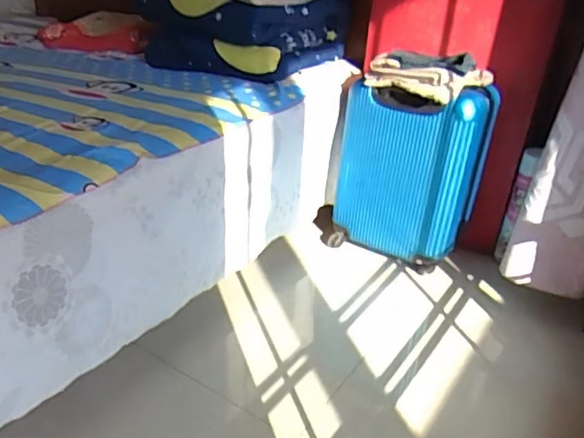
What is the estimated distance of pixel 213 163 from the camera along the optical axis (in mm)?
1184

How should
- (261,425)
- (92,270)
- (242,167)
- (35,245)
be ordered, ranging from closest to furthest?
(35,245) → (92,270) → (261,425) → (242,167)

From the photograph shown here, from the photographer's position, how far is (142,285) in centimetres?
111.8

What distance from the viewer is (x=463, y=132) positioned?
4.686ft

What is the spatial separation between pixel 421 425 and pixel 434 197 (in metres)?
0.619

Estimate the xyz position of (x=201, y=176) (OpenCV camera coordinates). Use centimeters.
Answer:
(-20.1, -9.3, 116.7)

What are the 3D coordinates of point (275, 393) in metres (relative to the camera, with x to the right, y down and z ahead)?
(-0.040, 0.389, 1.195)

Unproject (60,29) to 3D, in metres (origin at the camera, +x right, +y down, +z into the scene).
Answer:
(-0.909, -0.748, 2.039)

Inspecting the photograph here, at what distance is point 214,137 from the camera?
122.1 centimetres

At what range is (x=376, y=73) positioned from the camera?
141.9cm

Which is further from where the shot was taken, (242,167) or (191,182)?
(242,167)

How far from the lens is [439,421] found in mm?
1430

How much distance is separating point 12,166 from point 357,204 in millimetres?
992

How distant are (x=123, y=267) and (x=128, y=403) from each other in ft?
1.035

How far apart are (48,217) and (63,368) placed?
29.8 cm

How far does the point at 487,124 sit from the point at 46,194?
106.7cm

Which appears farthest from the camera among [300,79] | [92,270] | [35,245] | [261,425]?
[300,79]

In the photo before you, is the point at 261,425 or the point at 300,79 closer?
the point at 261,425

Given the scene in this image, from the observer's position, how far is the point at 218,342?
1434 millimetres

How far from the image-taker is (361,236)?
170.0cm

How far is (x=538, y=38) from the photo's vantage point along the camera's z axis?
1463mm

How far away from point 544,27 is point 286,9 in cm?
63.4

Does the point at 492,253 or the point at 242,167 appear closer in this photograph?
the point at 242,167
